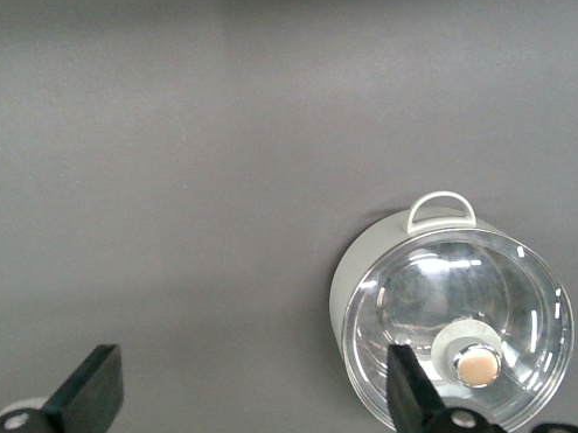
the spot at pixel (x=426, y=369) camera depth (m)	0.551
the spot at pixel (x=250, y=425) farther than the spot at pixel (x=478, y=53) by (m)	0.086
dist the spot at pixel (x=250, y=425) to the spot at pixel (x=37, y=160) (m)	0.463
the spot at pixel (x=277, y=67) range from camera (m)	0.558
